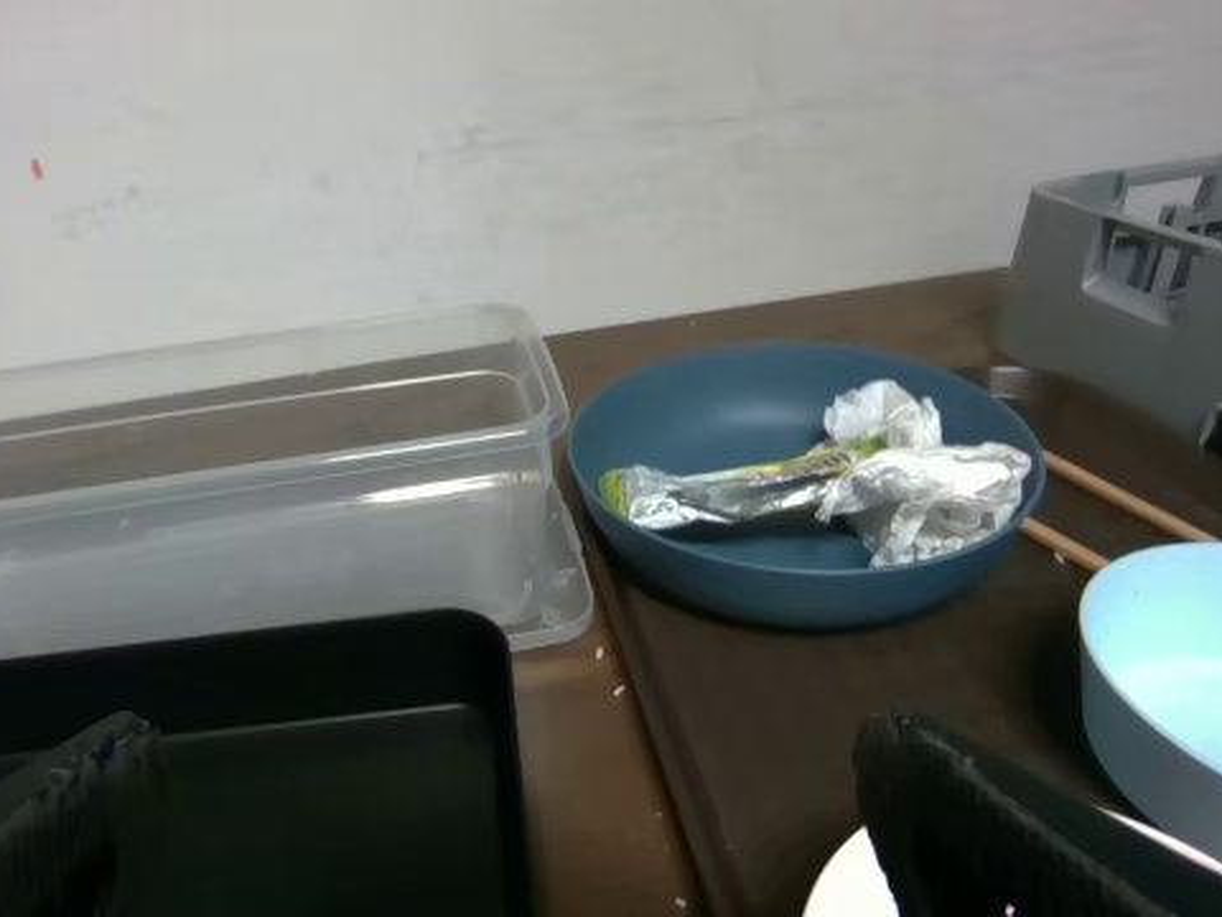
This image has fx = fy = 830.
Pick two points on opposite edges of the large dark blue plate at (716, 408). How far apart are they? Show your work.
True size: about 18.6 cm
Edge pixels: (579, 485), (1042, 485)
Apparent size = 1042 - 579 = 463 px
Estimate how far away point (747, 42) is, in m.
0.546
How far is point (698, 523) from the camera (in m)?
0.364
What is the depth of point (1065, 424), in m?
0.441
